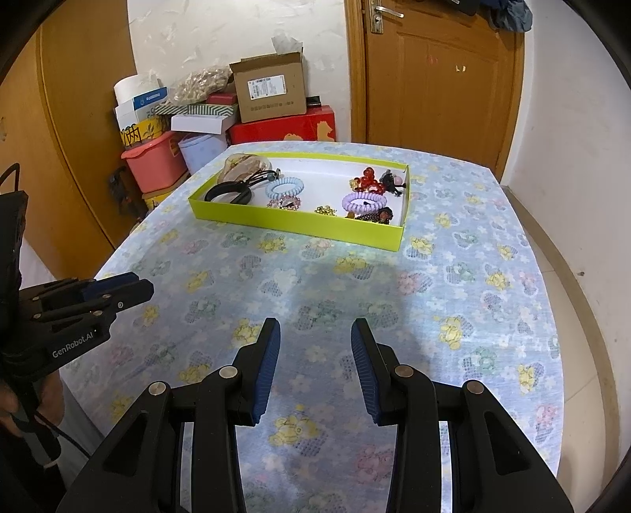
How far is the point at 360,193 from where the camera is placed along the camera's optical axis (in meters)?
0.30

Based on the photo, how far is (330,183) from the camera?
33.9 centimetres

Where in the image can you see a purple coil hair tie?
(363, 202)

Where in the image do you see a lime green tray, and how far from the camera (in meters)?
[291,223], 0.260 meters

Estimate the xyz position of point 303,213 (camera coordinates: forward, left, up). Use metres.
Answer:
(0.244, 0.012, 0.052)

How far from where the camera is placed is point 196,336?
0.19 m

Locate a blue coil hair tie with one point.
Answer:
(284, 188)

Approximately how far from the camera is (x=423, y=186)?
1.070 feet

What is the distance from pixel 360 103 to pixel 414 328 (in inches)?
39.05

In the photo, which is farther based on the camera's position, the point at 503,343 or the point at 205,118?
the point at 205,118

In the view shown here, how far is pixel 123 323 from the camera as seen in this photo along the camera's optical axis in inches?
7.87

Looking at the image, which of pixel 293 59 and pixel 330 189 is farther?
pixel 293 59

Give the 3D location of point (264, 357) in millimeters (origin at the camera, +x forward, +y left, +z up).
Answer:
(88, 20, -36)

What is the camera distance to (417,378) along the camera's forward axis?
72 millimetres

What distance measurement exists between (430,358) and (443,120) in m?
1.13

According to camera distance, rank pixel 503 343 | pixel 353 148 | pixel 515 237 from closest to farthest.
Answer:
pixel 503 343 < pixel 515 237 < pixel 353 148

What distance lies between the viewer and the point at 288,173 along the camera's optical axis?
1.238ft

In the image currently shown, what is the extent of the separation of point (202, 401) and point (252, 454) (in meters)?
0.11

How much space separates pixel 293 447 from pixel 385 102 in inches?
43.38

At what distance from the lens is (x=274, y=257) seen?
24.7 centimetres
